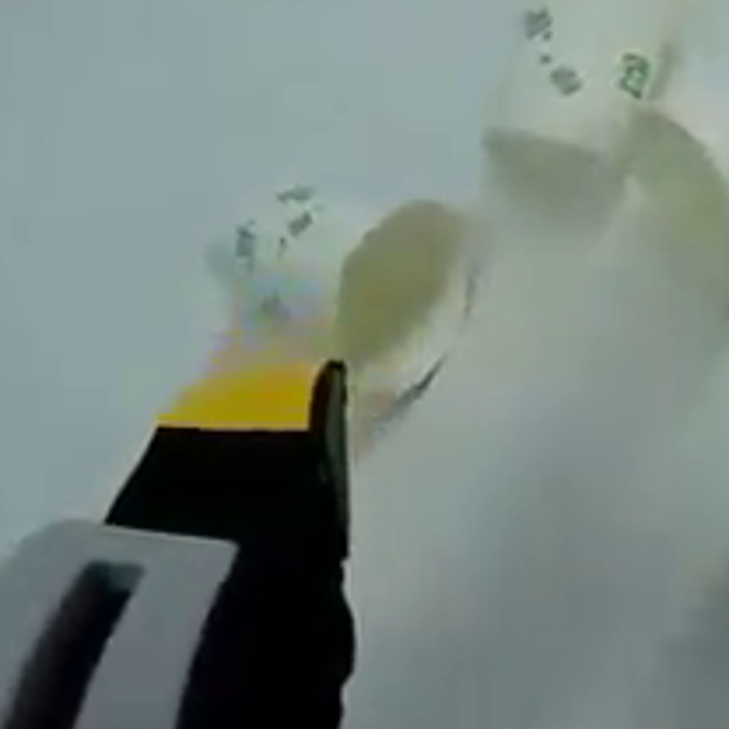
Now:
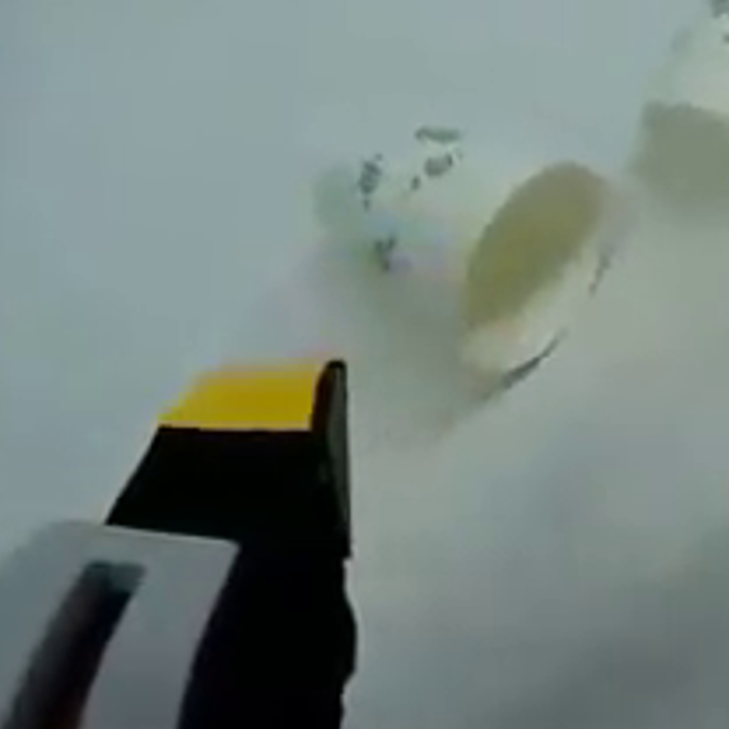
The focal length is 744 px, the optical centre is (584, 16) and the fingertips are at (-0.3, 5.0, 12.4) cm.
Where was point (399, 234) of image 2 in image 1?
[280, 289]
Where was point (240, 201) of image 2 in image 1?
[146, 277]
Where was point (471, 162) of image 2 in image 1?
[327, 216]
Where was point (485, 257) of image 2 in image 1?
[349, 302]
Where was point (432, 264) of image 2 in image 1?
[309, 313]
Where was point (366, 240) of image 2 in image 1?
[256, 297]
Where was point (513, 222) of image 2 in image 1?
[368, 266]
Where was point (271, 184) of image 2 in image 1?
[169, 255]
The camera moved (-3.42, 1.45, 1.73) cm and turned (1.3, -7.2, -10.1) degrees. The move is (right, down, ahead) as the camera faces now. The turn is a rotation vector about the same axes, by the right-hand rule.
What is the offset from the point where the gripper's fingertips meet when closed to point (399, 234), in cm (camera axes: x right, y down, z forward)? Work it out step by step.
In image 1: (280, 289)
Lens distortion: too large to triangulate
Estimated depth ≈ 21.1 cm
Right of the camera ≈ -5.5 cm
Down from the camera ≈ 6.5 cm
Offset = (right, down, depth) − fingertips = (-5.5, 6.5, 21.1) − (-0.3, 5.0, 12.4) = (-5.2, 1.5, 8.7) cm
Would the fingertips close on that exact spot? no
